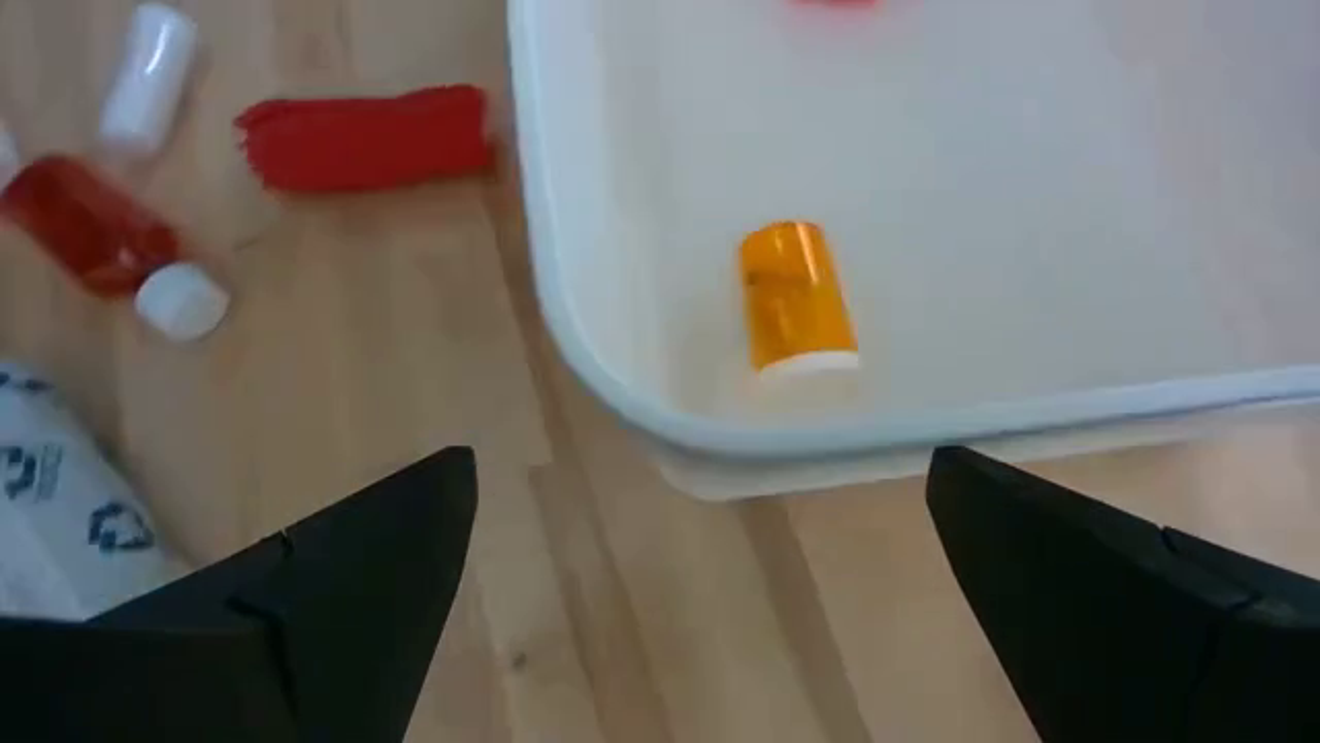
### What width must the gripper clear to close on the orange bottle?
Around 41 mm

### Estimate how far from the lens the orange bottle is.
Around 278 mm

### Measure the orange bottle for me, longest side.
Around 63 mm

